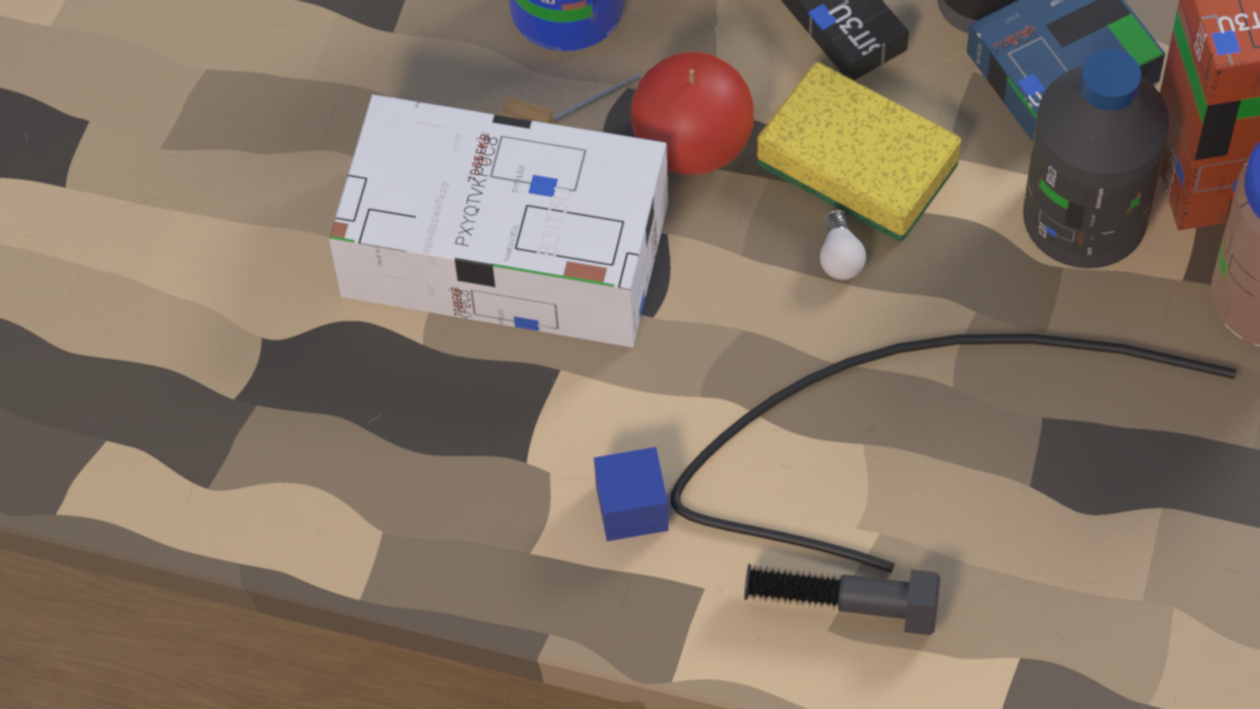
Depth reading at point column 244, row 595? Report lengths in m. Approx. 1.72m
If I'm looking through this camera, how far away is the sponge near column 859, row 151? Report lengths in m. Approx. 1.80m
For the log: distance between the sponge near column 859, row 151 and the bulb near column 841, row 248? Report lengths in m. Approx. 0.06m
